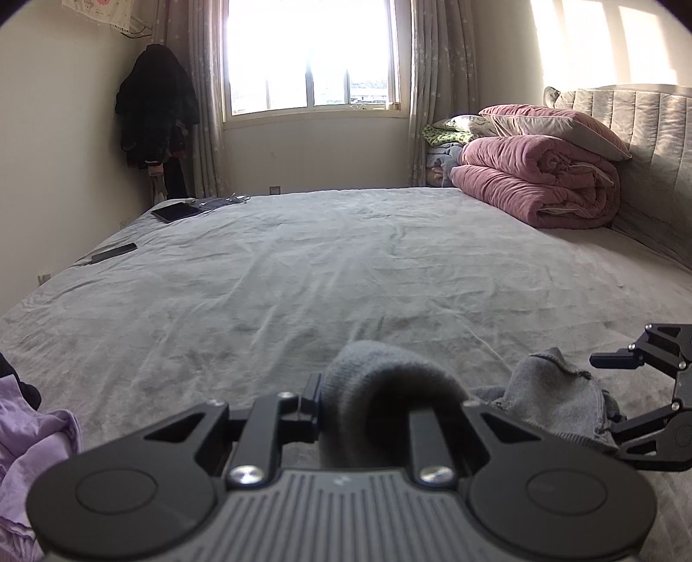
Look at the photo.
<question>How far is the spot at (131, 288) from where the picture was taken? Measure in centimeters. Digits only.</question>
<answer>58.6</answer>
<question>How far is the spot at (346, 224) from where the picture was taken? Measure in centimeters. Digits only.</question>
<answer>88.3</answer>
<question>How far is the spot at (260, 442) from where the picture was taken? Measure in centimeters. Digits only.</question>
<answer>7.3</answer>
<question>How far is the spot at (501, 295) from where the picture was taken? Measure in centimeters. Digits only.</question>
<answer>49.5</answer>
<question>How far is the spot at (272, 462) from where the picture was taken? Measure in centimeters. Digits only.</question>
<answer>6.5</answer>
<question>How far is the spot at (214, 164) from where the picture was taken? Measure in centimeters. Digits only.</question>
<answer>209.5</answer>
